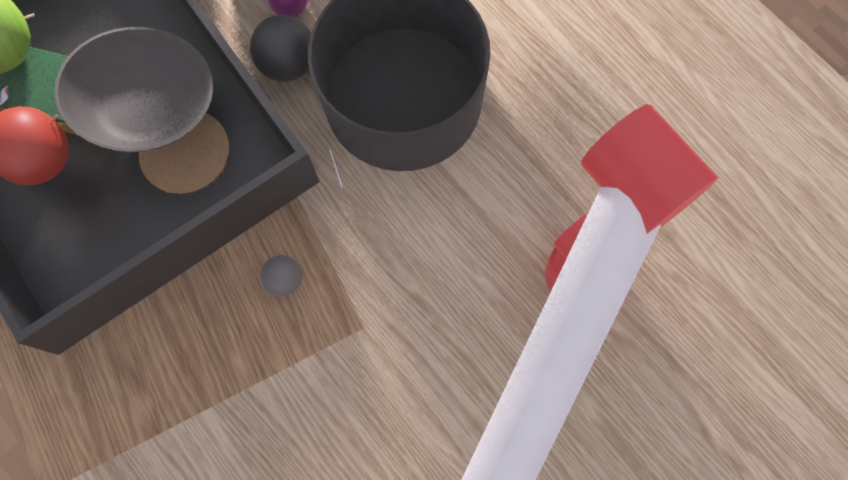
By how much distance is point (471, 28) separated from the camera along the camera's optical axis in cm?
76.0

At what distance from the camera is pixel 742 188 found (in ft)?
2.55

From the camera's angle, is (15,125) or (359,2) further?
(359,2)

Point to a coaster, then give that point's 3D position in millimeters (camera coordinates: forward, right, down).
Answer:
(189, 159), at (788, -238, -82)

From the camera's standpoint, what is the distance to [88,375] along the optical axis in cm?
73.5

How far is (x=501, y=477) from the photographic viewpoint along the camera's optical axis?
466mm

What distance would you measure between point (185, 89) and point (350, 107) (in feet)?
0.55

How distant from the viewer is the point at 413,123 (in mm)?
798

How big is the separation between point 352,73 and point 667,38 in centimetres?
33.7

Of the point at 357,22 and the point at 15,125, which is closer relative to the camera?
the point at 15,125

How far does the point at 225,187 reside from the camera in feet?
2.57

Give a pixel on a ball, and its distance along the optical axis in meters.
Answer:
(281,48), 0.760 meters

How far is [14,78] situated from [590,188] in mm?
591

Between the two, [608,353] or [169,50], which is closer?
[608,353]

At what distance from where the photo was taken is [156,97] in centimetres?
78.3

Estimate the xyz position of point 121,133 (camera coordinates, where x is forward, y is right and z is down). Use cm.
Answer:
(75.9, -29.6, -10.4)

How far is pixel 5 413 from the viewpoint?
1429 millimetres

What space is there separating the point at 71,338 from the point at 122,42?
0.972 ft

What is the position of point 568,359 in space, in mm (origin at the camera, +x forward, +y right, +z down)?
(453, 85, 70)
